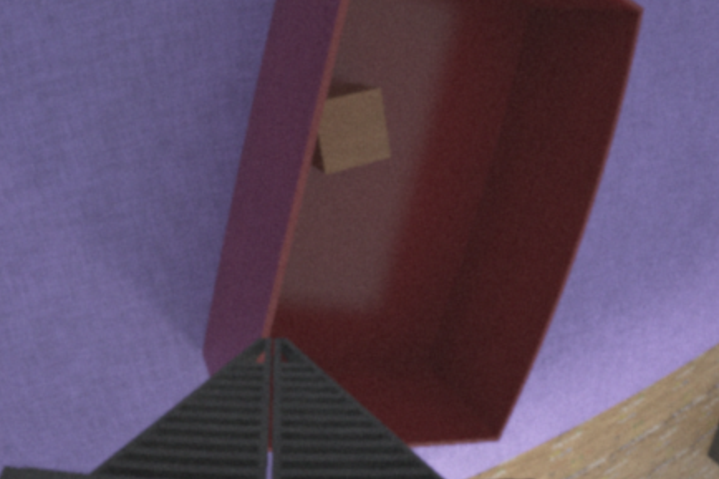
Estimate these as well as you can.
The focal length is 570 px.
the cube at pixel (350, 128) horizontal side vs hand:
right
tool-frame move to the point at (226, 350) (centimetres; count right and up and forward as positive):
-2.4, -7.7, 9.8
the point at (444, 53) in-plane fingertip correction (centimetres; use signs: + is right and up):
9.1, 5.2
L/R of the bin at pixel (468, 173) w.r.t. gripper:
right
